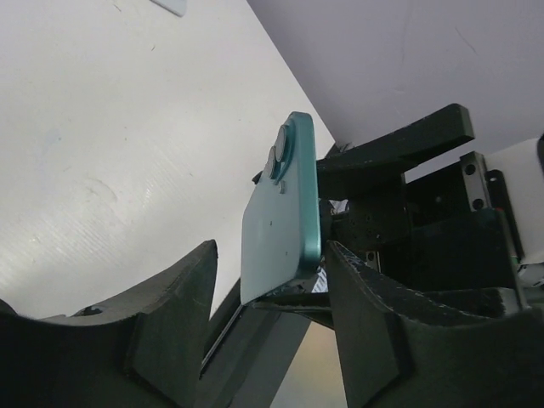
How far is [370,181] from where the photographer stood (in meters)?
0.213

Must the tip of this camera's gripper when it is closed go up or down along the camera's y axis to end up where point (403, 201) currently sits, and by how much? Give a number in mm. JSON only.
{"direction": "up", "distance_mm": 22}

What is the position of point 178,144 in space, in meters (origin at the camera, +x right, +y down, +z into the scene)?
(-0.143, -0.096, 0.497)

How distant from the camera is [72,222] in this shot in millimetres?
380

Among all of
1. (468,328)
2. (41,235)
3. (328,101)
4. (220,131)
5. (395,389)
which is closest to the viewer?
(468,328)

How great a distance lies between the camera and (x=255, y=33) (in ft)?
2.215

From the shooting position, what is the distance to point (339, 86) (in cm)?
75.7

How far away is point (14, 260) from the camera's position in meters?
0.337

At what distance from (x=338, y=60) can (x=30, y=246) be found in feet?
2.152

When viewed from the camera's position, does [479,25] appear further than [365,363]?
Yes

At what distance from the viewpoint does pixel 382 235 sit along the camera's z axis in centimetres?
21.8

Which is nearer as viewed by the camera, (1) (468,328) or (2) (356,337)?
(1) (468,328)

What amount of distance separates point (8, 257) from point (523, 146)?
0.437 meters

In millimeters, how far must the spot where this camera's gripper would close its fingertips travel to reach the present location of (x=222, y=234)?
377

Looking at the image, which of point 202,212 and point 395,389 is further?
point 202,212

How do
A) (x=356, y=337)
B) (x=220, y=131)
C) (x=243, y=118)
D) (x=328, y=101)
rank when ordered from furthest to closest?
(x=328, y=101) → (x=243, y=118) → (x=220, y=131) → (x=356, y=337)

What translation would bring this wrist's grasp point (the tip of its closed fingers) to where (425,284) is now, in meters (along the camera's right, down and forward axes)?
(0.087, 0.025, 0.038)

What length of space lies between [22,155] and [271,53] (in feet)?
1.663

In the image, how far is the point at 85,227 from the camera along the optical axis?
0.388 meters

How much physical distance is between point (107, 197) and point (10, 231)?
104 millimetres

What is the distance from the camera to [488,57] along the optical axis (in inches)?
23.14

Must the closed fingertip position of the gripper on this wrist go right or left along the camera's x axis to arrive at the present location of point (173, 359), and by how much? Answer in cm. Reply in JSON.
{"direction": "left", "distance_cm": 2.6}

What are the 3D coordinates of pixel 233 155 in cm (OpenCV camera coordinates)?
(-6.9, -9.2, 56.6)

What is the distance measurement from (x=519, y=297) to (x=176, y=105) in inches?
19.17

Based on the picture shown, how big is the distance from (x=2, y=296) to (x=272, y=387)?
379 millimetres

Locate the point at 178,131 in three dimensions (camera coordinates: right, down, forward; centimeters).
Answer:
(-14.4, -11.8, 50.3)

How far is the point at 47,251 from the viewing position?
0.357 metres
